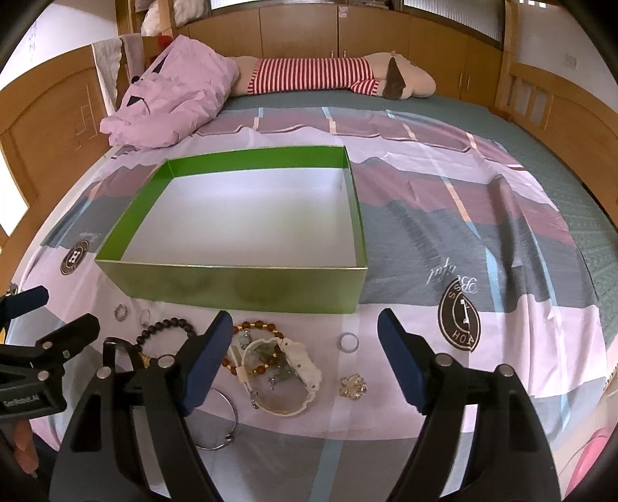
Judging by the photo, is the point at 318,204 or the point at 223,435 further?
the point at 318,204

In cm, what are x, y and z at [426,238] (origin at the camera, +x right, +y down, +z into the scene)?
(14.4, -1.6, 25.8)

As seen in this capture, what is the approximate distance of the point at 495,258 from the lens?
0.781 ft

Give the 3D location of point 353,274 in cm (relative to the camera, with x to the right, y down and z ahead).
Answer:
(3.4, 1.7, 16.7)

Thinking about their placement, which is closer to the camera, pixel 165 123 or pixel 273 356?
pixel 273 356

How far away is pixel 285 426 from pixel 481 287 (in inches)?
9.89

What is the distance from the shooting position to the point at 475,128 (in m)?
0.609

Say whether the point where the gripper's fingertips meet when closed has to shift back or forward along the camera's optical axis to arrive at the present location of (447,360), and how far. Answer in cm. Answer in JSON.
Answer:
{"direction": "back", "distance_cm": 6.1}

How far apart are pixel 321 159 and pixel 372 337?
231 mm

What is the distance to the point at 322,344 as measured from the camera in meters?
0.198

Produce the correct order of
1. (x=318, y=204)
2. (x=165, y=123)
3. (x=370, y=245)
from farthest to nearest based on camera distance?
1. (x=165, y=123)
2. (x=318, y=204)
3. (x=370, y=245)

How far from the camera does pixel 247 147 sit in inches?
17.99

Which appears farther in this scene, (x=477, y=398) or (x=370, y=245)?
(x=370, y=245)

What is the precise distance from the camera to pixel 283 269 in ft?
0.540

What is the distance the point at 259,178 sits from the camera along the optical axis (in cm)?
32.8

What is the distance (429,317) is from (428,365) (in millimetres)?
161

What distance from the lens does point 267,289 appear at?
0.615ft

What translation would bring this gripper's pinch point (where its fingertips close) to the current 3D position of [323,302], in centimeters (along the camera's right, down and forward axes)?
(1.5, 0.7, 7.1)

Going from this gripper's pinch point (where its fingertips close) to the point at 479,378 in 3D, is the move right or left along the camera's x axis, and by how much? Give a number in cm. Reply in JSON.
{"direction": "right", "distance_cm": 6.3}

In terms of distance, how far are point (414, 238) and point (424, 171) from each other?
189mm

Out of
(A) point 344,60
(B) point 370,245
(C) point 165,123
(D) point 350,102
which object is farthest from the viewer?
(A) point 344,60

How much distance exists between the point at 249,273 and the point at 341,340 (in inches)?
3.95

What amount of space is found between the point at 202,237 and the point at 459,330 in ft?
1.023

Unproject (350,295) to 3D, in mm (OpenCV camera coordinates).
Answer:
(37, 36, 190)

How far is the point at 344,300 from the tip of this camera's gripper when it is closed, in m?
0.074

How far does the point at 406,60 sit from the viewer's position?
71.9 cm

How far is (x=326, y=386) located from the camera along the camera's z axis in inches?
6.79
